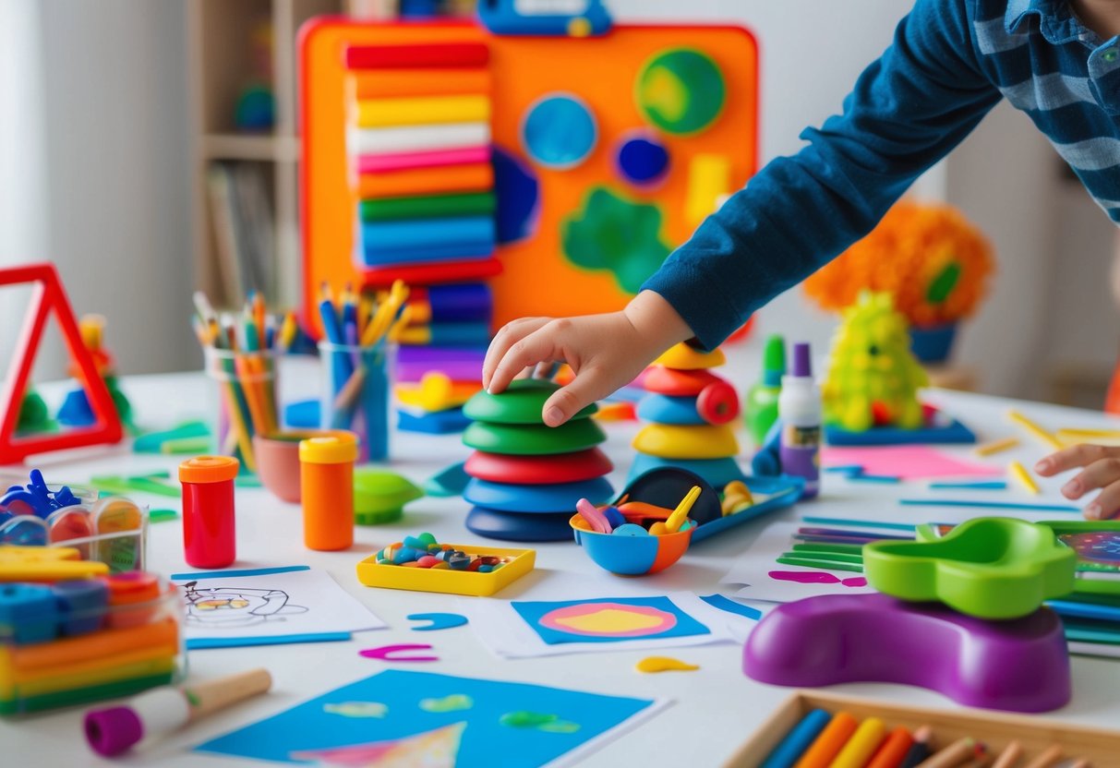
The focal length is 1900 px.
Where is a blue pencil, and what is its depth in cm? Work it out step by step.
Position in the image: (983, 505)
Edge pixels: (898, 500), (1079, 510)
Size in pixels = √((1079 - 898)² + (510 - 500)²) = 181 px
Physical size ≈ 13.3 cm
Depth = focal length × physical size / size in pixels = 1900 × 13.3 / 181 = 139.6 cm
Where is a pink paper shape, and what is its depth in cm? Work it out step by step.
Position in the image: (906, 462)
Edge pixels: (825, 455), (1003, 470)
Size in pixels = √((1003 - 825)² + (470 - 455)²) = 179 px
Physical size ≈ 14.4 cm
Depth = focal length × physical size / size in pixels = 1900 × 14.4 / 179 = 152.8 cm
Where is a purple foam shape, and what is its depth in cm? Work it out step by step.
Position in the image: (913, 650)
Edge pixels: (747, 638), (1067, 666)
Size in pixels = √((1067 - 747)² + (666 - 638)²) = 321 px
Physical size ≈ 17.6 cm
Depth = focal length × physical size / size in pixels = 1900 × 17.6 / 321 = 104.2 cm
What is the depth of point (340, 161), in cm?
197.5
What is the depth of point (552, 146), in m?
1.983
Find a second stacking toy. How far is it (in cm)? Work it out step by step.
Position in the image: (530, 464)
Edge pixels: (516, 380), (541, 540)
Size in pixels = √((541 - 516)² + (540 - 380)²) = 162 px
Physical size ≈ 11.0 cm
Depth = focal length × physical size / size in pixels = 1900 × 11.0 / 162 = 129.0 cm
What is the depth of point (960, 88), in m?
1.407
